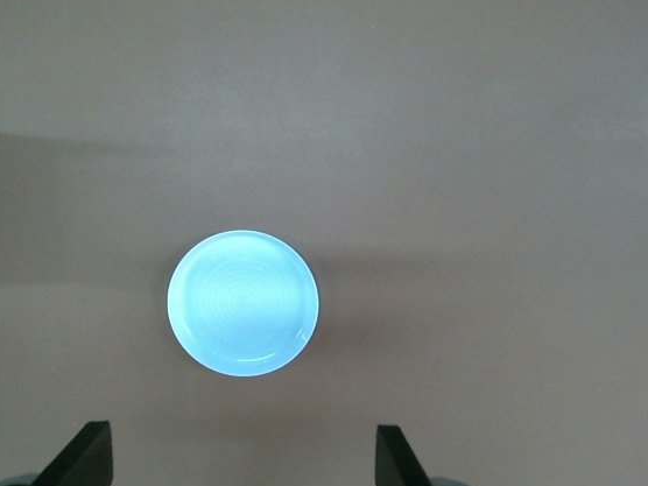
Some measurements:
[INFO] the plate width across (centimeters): 18.3
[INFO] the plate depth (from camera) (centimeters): 56.3
